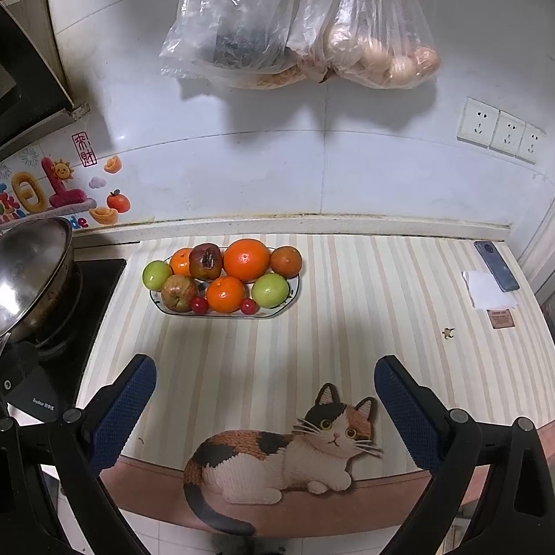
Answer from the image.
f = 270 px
> Placing cropped thumbnails of the fruits at pixel [224, 276] and the white paper slip at pixel [483, 289] side by side in their original left-to-right order, which would be at the right end, the white paper slip at pixel [483, 289] or the fruits at pixel [224, 276]?
the white paper slip
> If this image were shown on a transparent display and viewed from its front, is the white paper slip at pixel [483, 289] to the left or right of the fruits at pixel [224, 276]?
right
> To centre the dark phone at pixel [497, 266] in view, should the wrist camera pan right or left?
right
